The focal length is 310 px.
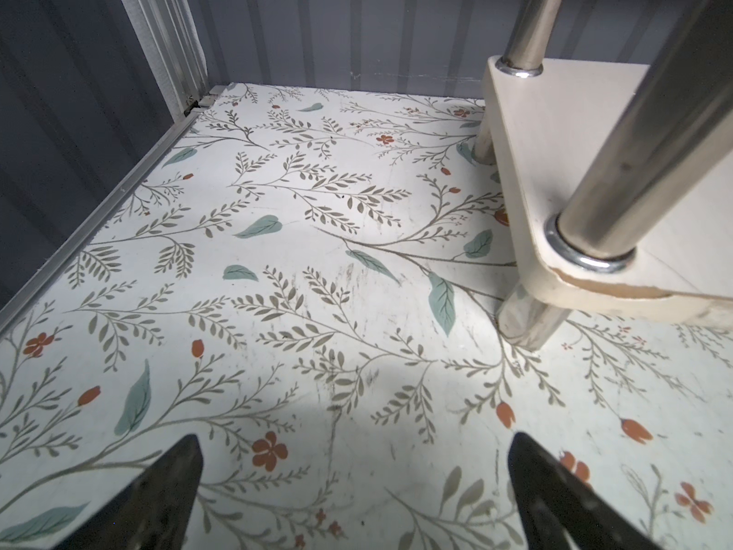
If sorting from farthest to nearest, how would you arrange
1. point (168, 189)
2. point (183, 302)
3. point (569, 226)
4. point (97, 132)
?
point (97, 132) → point (168, 189) → point (183, 302) → point (569, 226)

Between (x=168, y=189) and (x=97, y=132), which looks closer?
(x=168, y=189)

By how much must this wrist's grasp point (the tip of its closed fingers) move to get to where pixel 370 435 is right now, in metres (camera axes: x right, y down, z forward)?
(0.006, 0.016, 0.044)

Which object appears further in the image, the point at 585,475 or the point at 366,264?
the point at 366,264

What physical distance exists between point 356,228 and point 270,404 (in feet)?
0.387

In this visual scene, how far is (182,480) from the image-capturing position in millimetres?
82

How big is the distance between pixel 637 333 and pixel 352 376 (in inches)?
6.14

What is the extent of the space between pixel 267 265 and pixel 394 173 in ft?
0.415

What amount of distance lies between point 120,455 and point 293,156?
219 mm

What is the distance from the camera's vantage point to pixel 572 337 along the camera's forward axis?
6.69 inches

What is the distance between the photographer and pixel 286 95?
1.088 ft

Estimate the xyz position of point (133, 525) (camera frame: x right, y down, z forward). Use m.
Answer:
(-0.050, 0.050, 0.064)

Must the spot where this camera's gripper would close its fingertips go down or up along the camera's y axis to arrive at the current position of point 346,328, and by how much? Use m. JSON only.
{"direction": "up", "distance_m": 0.023}

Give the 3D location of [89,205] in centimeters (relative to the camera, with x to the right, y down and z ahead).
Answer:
(-26.3, -6.2, 28.2)

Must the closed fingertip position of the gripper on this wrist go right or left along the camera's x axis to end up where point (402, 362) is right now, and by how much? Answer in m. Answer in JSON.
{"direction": "right", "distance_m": 0.023}

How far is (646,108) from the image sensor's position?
8.3cm

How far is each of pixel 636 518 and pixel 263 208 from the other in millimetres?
247

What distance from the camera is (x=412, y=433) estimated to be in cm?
13.9

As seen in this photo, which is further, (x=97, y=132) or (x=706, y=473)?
(x=97, y=132)

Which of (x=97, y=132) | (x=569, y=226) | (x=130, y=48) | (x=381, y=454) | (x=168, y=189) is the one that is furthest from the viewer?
(x=130, y=48)

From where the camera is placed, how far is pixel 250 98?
0.326 meters

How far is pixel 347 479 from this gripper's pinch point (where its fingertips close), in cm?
4.4

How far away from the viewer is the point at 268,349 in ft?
0.524

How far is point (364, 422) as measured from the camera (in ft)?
0.462

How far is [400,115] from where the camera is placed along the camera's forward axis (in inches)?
12.23

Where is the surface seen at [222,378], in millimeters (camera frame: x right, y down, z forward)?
(-71, 48, 150)

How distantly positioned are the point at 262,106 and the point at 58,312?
24.6 centimetres
